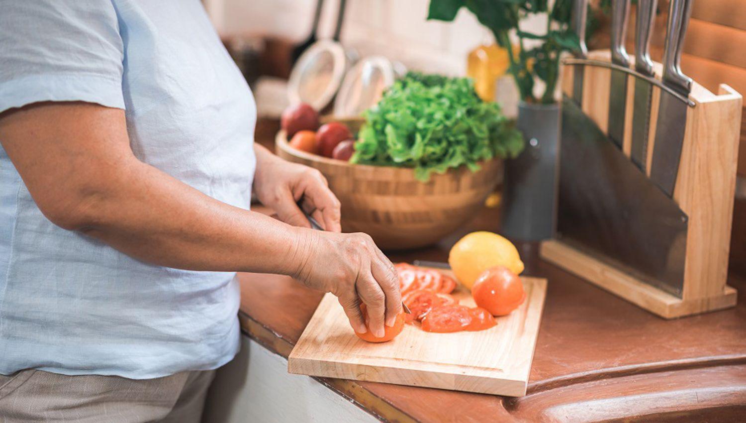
Edge to edge, how wide is the dark gray vase at pixel (532, 175)? Give it in metres. Tell me briefly.
Somewhere near 0.07 meters.
What is the true length of the dark gray vase at pixel (532, 175), not its size in pixels? Give it in metres. Tell me briefly.
close to 0.18 meters
Estimate the physical length of the wooden salad bowl at pixel (400, 198) from the picture. Give it in metres. Tell me briefly.
0.27 meters, roughly.
What's your best estimate of how long the yellow lemon at pixel (482, 256) is? Give it in metres. Tell me briefly.
0.08 meters, roughly.
